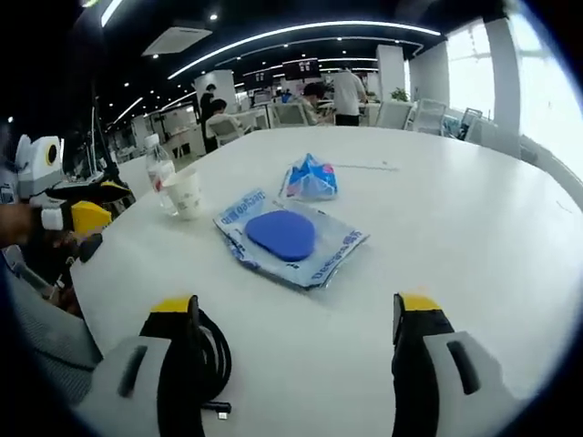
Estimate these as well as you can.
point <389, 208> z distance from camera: 11.5 inches
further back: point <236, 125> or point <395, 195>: Point <236, 125>
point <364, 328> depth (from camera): 5.8 inches
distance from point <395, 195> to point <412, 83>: 243.2 inches
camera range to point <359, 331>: 5.7 inches
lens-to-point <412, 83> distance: 153.2 inches
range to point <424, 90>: 135.0 inches
